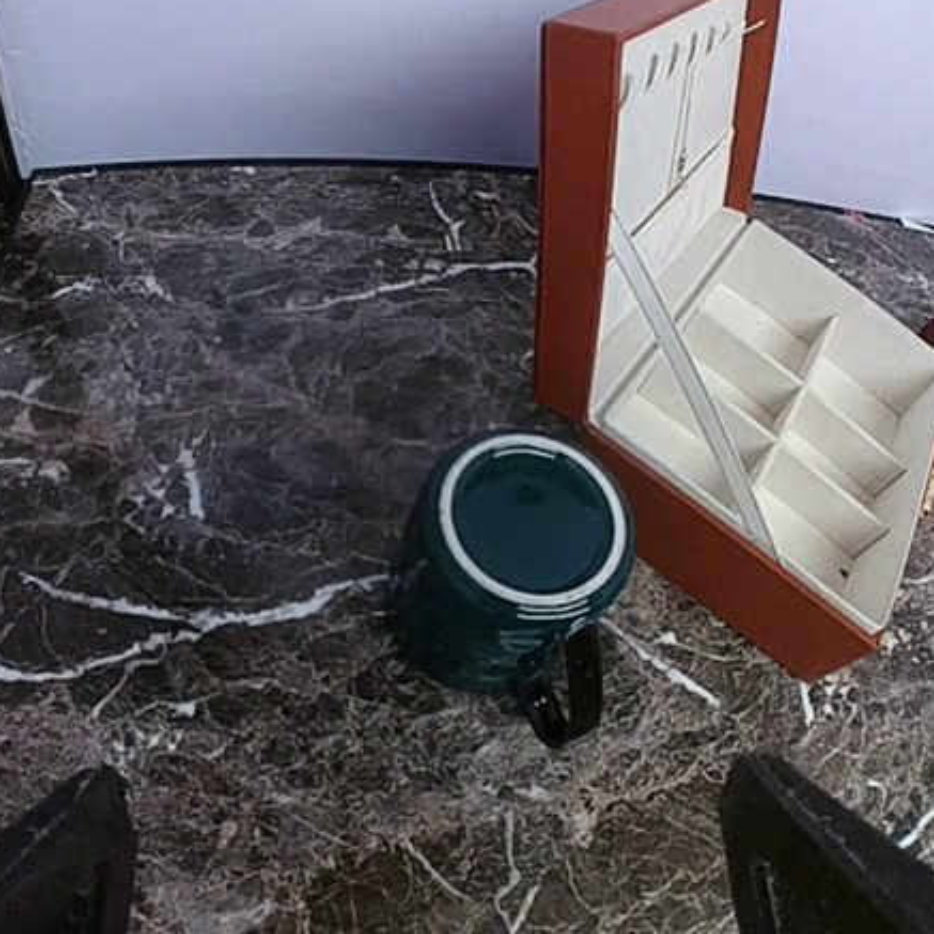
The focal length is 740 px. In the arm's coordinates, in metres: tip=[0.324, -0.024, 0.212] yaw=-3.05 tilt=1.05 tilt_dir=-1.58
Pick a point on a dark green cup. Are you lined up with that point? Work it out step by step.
Dark green cup: pixel (520, 537)
Going straight down, the gripper lands at: (344, 860)
Error right in the image ≈ 0.053 m
Error up in the image ≈ 0.107 m
Image right, in the arm's axes = (cos(yaw), sin(yaw)) = (cos(-3.05), sin(-3.05)) = (-0.996, -0.091)
Image up, in the arm's axes = (-sin(yaw), cos(yaw)) = (0.091, -0.996)
Move = error right × image right + error up × image up = 0.053 × (-0.996, -0.091) + 0.107 × (0.091, -0.996) = (-0.043, -0.111) m
New position = tip + move = (0.324, -0.024) + (-0.043, -0.111) = (0.281, -0.135) m
Length of the move = √((-0.043)² + (-0.111)²) = 0.119 m
Lined up (within 0.02 m)? 0.119 ≥ 0.02, so no
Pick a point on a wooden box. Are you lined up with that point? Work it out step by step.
Wooden box: pixel (770, 452)
Going straight down, the gripper lands at: (344, 860)
Error right in the image ≈ 0.209 m
Error up in the image ≈ 0.184 m
Image right, in the arm's axes = (cos(yaw), sin(yaw)) = (cos(-3.05), sin(-3.05)) = (-0.996, -0.091)
Image up, in the arm's axes = (-sin(yaw), cos(yaw)) = (0.091, -0.996)
Move = error right × image right + error up × image up = 0.209 × (-0.996, -0.091) + 0.184 × (0.091, -0.996) = (-0.191, -0.202) m
New position = tip + move = (0.324, -0.024) + (-0.191, -0.202) = (0.133, -0.226) m
Length of the move = √((-0.191)² + (-0.202)²) = 0.278 m
Lined up (within 0.02 m)? 0.278 ≥ 0.02, so no
